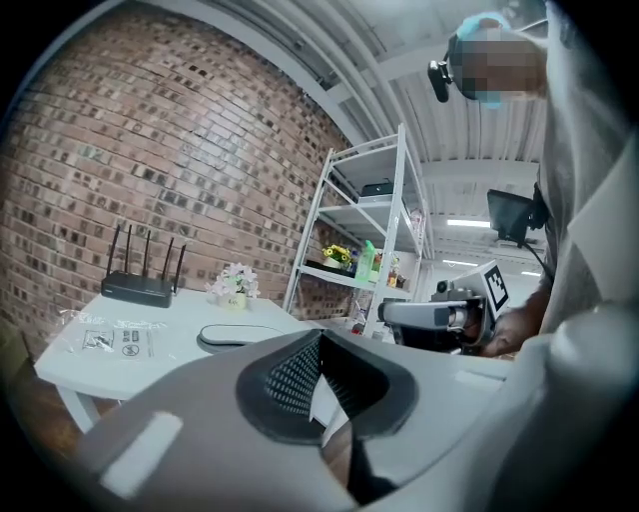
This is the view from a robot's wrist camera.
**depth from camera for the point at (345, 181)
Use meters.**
Roughly 1.280 m.

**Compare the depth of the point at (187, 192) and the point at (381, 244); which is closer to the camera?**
The point at (187, 192).

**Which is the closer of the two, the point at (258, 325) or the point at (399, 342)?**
The point at (399, 342).

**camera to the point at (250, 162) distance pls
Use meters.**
Roughly 0.739 m.

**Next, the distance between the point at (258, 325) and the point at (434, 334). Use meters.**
Roughly 0.570 m.

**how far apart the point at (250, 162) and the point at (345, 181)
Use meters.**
Roughly 0.850 m.

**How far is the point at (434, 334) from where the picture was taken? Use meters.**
Roughly 0.156 m.

